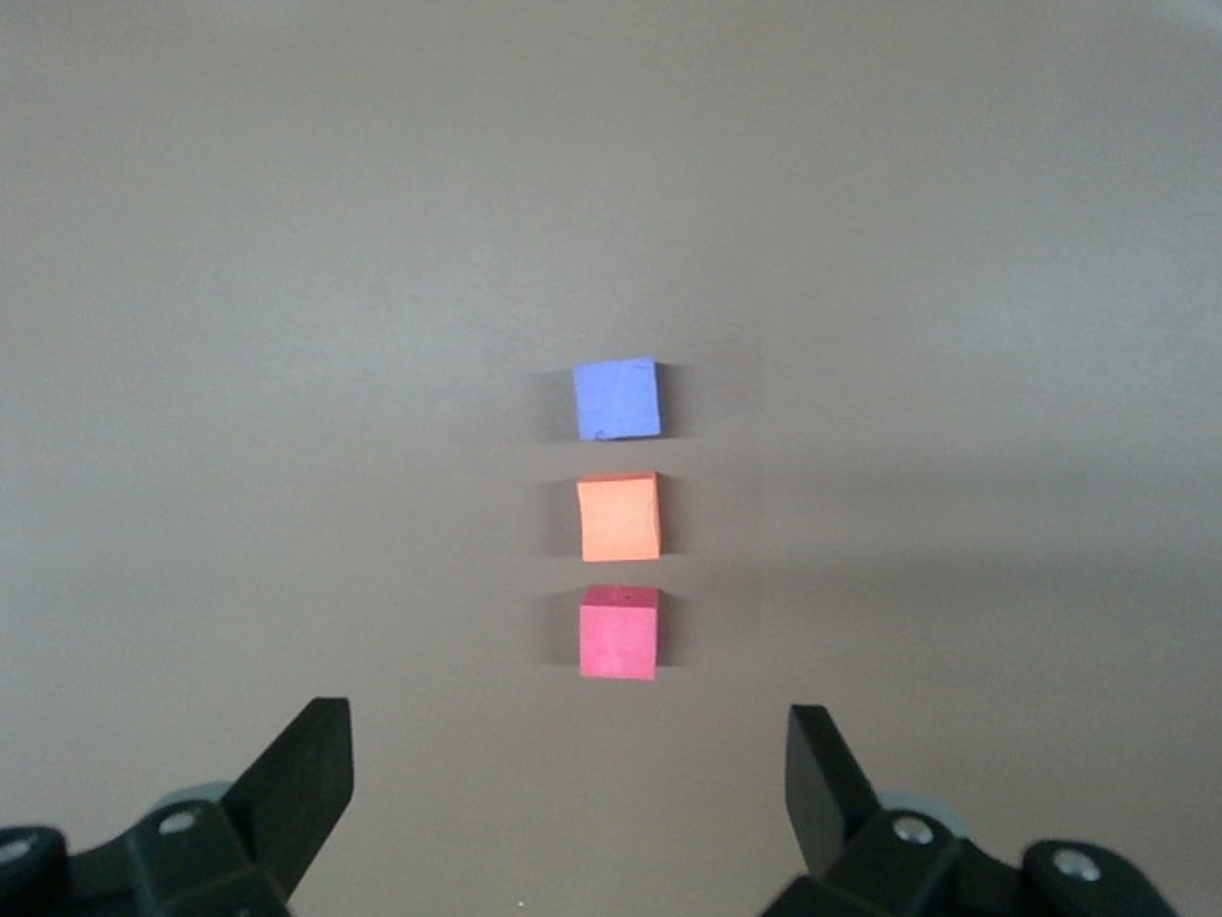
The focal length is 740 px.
The pinkish-red block located at 617,612 width?
Probably around 59 millimeters.
Set the gripper width for the orange block located at 621,526: how wide is it?
That'd be about 59 millimeters.
Planning a pinch grasp on the purple-blue block located at 617,392: how wide is it?
63 millimeters wide.
what depth is the purple-blue block located at 617,392 at
Somewhere near 566 millimeters.
